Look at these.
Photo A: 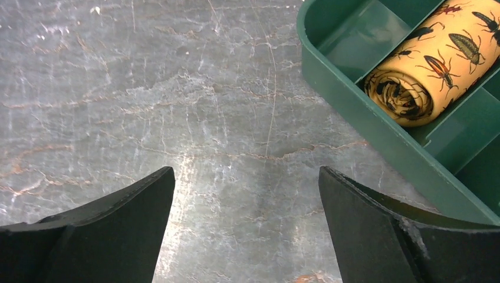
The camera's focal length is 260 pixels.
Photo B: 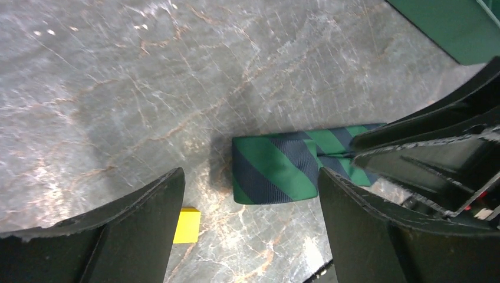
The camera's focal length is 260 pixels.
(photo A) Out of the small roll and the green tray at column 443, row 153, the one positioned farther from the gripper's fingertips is the green tray.
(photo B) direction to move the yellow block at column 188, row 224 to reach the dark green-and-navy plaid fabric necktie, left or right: right
